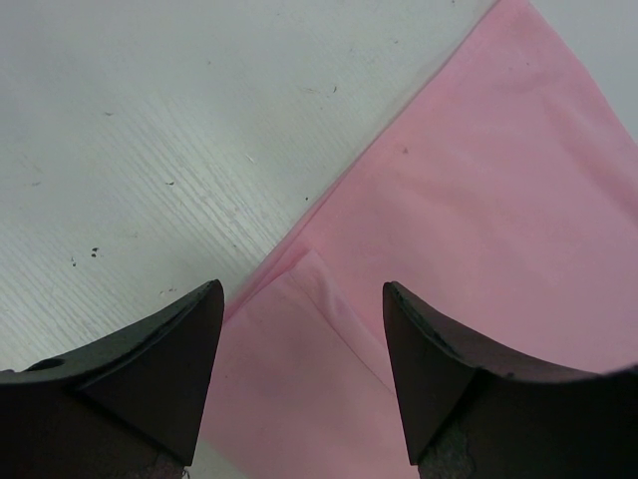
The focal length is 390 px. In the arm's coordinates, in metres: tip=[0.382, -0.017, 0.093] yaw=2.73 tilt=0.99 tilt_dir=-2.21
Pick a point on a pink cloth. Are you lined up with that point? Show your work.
Pink cloth: pixel (492, 202)
Spot straight below the gripper: (267, 282)
Offset right in the image ≈ 0.153 m
Offset up in the image ≈ 0.054 m
Image right, in the arm's axes = (cos(yaw), sin(yaw)) = (cos(2.73), sin(2.73)) = (-0.916, 0.400)
Image up, in the arm's axes = (-sin(yaw), cos(yaw)) = (-0.400, -0.916)
Move = offset right × image right + offset up × image up = 0.153 × (-0.916, 0.400) + 0.054 × (-0.400, -0.916) = (-0.162, 0.012) m
New position = tip + move = (0.382, -0.017) + (-0.162, 0.012) = (0.220, -0.005) m
Length of the move = √((-0.162)² + 0.012²) = 0.162 m
Lined up (within 0.02 m)? 0.162 ≥ 0.02, so no
